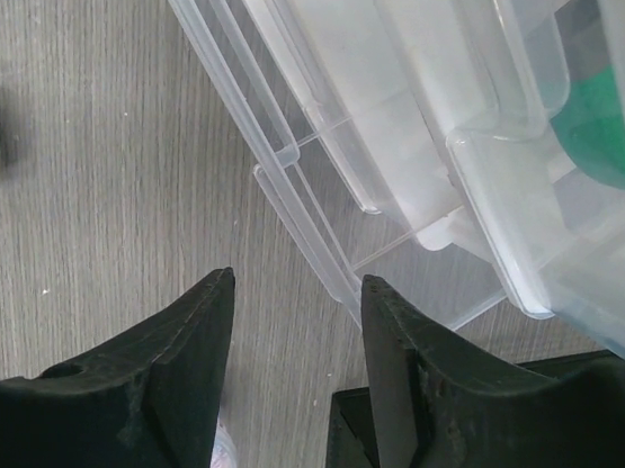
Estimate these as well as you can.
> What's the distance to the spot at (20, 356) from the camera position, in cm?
About 25.0 cm.
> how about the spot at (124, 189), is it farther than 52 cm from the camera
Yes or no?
No.
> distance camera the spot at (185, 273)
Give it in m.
About 0.265 m.
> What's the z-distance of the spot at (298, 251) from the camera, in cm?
About 28.3 cm.
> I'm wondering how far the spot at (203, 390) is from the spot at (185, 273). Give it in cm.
About 16.9 cm.
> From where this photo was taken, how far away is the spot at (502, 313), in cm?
About 34.9 cm.
